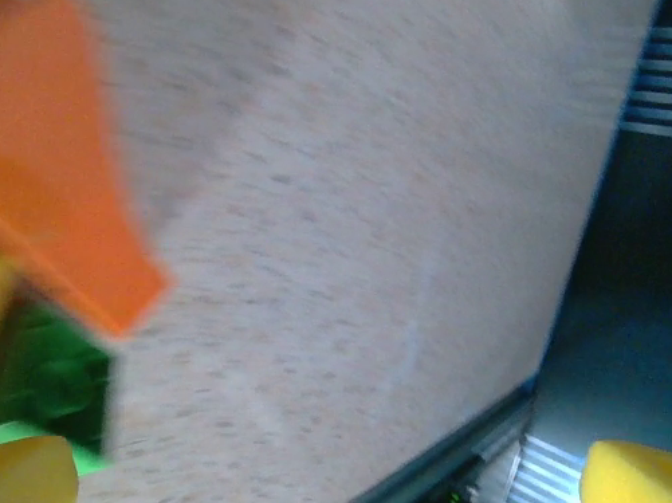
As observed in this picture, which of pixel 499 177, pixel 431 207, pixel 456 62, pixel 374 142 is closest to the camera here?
pixel 374 142

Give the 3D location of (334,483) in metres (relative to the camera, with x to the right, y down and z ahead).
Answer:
(-0.001, 0.133, 0.294)

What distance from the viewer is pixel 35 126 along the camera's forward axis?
89 millimetres

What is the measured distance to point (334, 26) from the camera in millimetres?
190

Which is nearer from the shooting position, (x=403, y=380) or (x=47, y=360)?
(x=47, y=360)

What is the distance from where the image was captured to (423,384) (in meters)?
0.360

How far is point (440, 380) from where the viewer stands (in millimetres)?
384

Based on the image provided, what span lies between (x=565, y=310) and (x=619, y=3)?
0.370 m

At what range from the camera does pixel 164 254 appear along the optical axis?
6.18 inches

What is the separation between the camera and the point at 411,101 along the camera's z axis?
0.245 metres

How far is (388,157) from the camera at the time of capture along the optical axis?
0.242 meters

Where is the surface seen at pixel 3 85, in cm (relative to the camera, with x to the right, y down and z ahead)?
(-5.4, -2.7, 8.4)

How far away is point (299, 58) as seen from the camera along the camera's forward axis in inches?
7.11

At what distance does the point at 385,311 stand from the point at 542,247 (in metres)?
0.281

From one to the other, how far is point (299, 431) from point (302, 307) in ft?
0.222

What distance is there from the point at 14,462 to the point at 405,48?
0.690ft

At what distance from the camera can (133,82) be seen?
13.5 cm

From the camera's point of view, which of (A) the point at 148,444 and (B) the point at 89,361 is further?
(A) the point at 148,444

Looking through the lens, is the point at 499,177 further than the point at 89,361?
Yes

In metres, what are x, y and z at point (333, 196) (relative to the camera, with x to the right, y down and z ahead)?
(-0.001, -0.023, 0.218)

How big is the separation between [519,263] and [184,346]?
356 mm

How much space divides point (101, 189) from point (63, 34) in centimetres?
2.8

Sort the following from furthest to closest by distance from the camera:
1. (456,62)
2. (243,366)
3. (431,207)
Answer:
(431,207), (456,62), (243,366)
